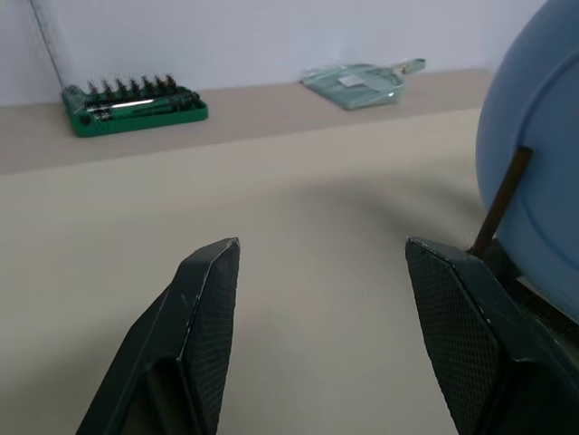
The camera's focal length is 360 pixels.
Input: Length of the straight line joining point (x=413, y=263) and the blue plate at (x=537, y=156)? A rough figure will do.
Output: around 5 inches
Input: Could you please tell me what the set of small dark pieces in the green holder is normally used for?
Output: Driving screws
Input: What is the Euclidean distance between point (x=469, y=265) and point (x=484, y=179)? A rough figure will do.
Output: around 6 inches
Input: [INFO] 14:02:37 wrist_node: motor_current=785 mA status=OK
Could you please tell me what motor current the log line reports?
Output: 785 mA
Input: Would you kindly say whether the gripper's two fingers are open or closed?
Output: The gripper's fingers are open, with a gap between them.
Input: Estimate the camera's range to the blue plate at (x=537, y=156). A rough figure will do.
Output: around 7 inches
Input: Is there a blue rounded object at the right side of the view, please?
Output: Yes, there is a blue rounded object at the right edge.
